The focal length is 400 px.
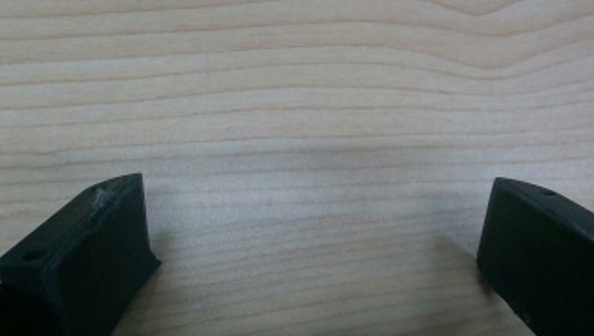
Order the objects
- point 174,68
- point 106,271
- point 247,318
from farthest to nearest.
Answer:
1. point 174,68
2. point 247,318
3. point 106,271

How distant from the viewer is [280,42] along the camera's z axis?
13.5 cm

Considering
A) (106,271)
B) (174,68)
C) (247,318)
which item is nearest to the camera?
(106,271)

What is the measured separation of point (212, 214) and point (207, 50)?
2.31 inches

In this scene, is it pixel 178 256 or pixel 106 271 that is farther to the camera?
pixel 178 256

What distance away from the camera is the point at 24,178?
0.353ft

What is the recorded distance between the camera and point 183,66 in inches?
5.07

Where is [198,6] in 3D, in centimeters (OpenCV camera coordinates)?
(-3.5, -5.7, 14.1)

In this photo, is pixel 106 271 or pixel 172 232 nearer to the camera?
pixel 106 271

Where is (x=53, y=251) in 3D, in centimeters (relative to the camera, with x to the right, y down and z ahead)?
(-3.8, 1.3, 5.9)

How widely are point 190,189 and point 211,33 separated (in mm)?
58

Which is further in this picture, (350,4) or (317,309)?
(350,4)

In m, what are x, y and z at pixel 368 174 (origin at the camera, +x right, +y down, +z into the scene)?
(0.020, 0.002, 0.114)

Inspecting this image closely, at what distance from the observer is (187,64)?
0.424ft

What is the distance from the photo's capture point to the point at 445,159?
0.117 meters

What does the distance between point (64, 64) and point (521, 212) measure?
0.444 ft

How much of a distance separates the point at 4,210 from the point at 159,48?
6.8 centimetres

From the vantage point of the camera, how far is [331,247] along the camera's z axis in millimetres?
103

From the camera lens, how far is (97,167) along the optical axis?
111 mm

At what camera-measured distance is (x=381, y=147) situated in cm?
11.8

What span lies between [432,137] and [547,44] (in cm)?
5.9

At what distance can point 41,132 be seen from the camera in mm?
115
